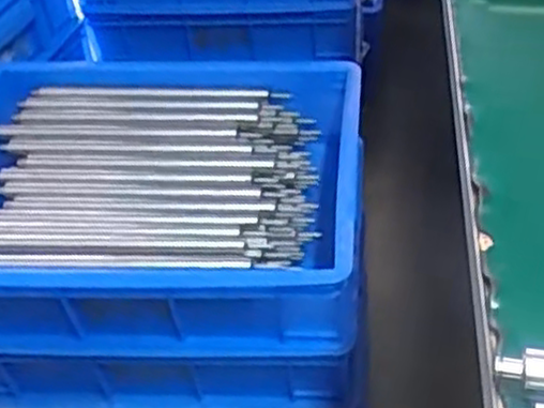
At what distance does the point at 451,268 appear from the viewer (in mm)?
1418

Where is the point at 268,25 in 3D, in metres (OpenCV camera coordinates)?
(-0.005, -0.252, 1.133)

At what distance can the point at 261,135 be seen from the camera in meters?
0.837

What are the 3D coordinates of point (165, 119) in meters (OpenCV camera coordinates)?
(-0.108, -0.087, 0.840)

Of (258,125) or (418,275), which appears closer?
(258,125)

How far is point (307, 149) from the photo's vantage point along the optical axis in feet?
2.886

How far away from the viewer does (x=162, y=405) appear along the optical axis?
81.2 centimetres

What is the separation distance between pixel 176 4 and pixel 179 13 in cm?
1.3

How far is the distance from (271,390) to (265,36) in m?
0.560

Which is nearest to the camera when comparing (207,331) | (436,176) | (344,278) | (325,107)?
(344,278)

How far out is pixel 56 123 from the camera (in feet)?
2.764

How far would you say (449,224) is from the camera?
1.384 metres

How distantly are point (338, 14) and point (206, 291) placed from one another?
0.573 m

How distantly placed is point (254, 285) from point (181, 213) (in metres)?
0.133

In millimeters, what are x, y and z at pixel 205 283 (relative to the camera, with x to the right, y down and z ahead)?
(-54, 65, 671)

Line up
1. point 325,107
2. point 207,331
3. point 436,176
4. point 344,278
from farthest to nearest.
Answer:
point 436,176 → point 325,107 → point 207,331 → point 344,278

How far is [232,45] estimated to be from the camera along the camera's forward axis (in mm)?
1171

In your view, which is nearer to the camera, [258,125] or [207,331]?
[207,331]

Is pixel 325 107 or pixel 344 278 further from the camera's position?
pixel 325 107

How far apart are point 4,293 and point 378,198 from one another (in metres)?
0.847

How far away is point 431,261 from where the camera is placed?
56.39 inches

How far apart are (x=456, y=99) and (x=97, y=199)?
0.441 metres

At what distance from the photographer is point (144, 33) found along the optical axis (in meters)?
1.136
